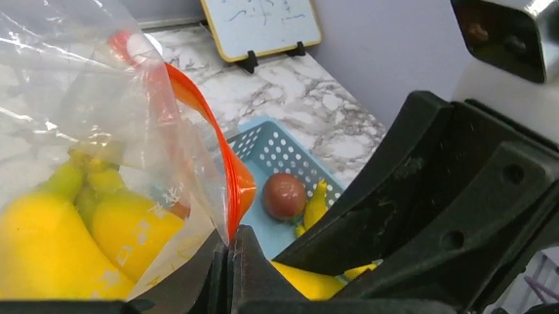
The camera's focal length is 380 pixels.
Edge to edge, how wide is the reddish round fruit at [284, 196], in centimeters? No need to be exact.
Approximately 6 cm.
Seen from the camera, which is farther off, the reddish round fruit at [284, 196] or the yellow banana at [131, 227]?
The reddish round fruit is more distant.
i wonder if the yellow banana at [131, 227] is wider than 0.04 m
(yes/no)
No.
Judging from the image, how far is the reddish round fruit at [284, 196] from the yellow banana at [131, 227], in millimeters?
Roughly 362 mm in a straight line.
